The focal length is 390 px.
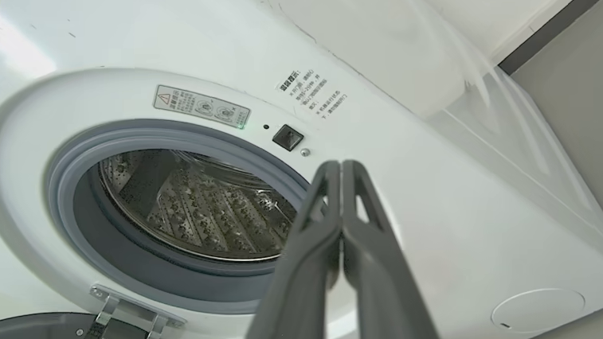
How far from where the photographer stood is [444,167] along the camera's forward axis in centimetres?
34.5

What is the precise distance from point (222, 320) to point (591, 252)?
19.89 inches

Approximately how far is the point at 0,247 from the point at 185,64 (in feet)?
1.31

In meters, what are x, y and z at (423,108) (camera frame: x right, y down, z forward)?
(0.107, -0.054, 0.336)

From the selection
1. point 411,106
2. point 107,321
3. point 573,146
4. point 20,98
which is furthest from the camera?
point 573,146

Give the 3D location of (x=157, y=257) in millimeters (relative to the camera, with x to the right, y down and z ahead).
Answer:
(-218, 132, 621)

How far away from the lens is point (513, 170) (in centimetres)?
39.1

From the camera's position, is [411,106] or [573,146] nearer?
[411,106]

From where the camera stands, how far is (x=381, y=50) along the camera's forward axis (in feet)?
1.19

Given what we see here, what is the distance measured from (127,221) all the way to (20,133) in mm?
233

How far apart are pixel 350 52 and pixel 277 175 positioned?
0.487 feet

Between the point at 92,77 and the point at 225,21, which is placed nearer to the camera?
the point at 225,21

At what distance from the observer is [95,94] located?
36.1 cm

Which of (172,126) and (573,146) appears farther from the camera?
(573,146)

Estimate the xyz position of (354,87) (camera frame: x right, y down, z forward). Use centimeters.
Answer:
(4.1, -6.4, 30.3)

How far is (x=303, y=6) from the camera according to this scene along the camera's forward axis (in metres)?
0.31

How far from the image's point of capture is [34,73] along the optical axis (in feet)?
1.10

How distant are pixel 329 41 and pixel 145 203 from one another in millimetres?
491

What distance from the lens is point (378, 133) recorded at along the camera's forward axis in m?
0.33

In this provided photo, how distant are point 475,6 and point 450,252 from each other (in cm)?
62.7

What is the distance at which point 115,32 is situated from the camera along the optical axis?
0.979ft

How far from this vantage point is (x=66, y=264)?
56.5 cm

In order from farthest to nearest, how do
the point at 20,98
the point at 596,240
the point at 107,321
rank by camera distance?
the point at 107,321 → the point at 596,240 → the point at 20,98
